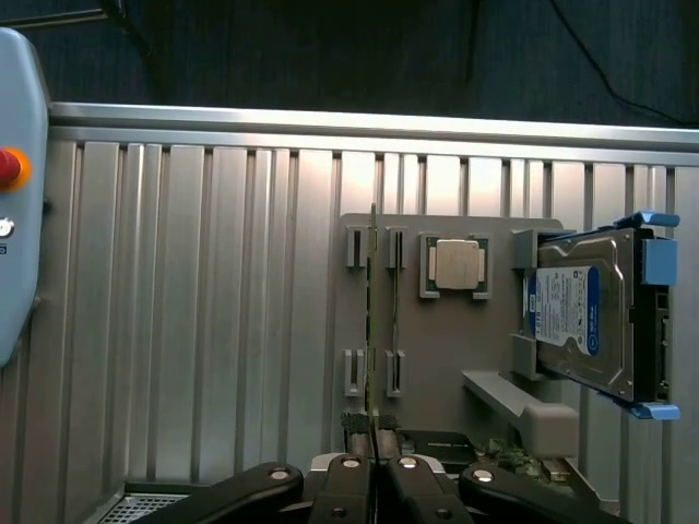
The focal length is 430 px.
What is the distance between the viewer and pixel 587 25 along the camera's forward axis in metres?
1.309

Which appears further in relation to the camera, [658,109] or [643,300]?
[658,109]

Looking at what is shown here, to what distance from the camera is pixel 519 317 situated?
1.284ft

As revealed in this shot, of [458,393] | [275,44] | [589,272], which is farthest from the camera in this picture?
[275,44]

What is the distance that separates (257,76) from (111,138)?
968 mm

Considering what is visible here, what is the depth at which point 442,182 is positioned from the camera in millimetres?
402

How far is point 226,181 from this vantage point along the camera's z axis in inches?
15.68

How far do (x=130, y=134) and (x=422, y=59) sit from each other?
1.098m

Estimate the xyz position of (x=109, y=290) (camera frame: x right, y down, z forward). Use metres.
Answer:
(-0.219, 0.022, 0.392)

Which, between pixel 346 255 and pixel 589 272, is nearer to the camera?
pixel 589 272

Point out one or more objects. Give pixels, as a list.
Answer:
- ram [371, 329]

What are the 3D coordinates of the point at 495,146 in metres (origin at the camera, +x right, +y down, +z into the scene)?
(0.138, -0.114, 0.404)

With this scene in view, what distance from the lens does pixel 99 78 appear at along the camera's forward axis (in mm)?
1241

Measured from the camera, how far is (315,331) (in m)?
0.393

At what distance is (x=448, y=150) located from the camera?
0.403 metres

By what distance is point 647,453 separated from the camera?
1.310 ft

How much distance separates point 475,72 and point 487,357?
1.143m

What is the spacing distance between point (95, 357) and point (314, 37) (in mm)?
1174
